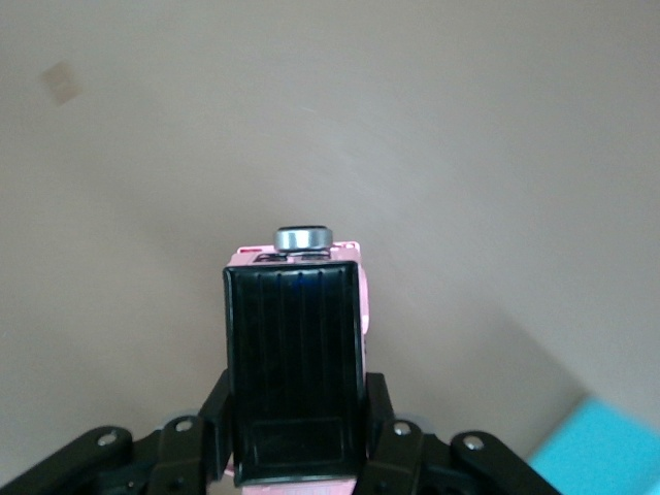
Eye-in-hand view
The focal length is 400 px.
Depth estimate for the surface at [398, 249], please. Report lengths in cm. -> 32.2
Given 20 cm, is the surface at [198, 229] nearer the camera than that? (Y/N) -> N
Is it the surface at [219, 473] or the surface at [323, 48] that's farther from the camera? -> surface at [323, 48]
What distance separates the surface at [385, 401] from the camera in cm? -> 13.2
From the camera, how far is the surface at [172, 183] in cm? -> 31.9
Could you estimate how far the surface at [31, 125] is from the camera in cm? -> 31.7
